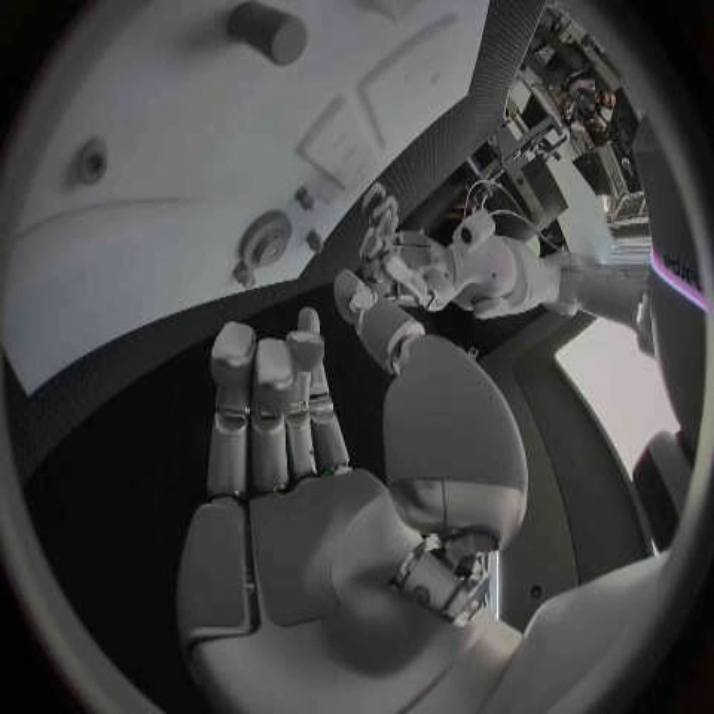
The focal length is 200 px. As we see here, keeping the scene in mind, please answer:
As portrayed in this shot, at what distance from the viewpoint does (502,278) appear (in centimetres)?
25.0

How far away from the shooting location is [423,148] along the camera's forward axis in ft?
0.862

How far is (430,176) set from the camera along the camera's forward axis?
0.412 metres

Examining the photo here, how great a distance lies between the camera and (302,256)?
31.3cm

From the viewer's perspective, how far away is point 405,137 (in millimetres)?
205

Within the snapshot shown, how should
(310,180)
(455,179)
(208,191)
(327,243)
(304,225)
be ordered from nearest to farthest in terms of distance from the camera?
(208,191)
(310,180)
(304,225)
(327,243)
(455,179)

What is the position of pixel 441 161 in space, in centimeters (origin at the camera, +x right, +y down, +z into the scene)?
(21.6, -37.3, 36.4)

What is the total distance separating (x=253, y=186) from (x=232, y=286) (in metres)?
0.118

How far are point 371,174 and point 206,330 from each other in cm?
29.3

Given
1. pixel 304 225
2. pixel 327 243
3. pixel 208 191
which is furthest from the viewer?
pixel 327 243

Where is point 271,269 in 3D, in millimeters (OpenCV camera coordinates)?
(-114, -99, 264)

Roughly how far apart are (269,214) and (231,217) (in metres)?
0.044

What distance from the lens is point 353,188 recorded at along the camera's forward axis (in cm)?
23.7

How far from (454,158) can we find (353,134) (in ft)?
1.495

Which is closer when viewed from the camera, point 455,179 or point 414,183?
point 414,183

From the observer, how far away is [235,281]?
215 millimetres

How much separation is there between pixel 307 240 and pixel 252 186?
0.148m

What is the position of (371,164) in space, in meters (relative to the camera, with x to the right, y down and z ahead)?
(0.026, -0.197, 0.212)

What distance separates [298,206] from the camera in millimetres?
194

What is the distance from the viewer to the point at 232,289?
0.725ft

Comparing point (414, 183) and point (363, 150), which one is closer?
point (363, 150)

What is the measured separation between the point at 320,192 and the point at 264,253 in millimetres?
89

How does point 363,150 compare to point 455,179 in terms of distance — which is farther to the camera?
point 455,179
